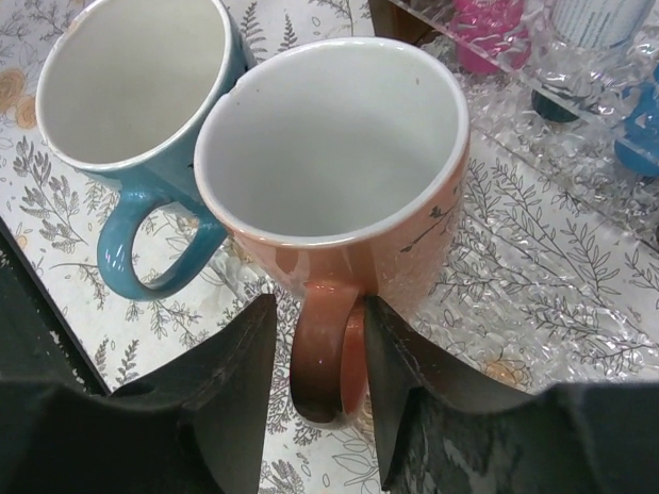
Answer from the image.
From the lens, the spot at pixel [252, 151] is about 15.4 cm away.
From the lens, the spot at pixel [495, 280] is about 21.5 cm away.
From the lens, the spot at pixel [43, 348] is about 26.7 cm away.
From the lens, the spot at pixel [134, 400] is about 6.5 cm away.
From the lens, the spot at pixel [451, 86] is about 12.4 cm away.
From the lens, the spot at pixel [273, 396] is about 22.5 cm away.
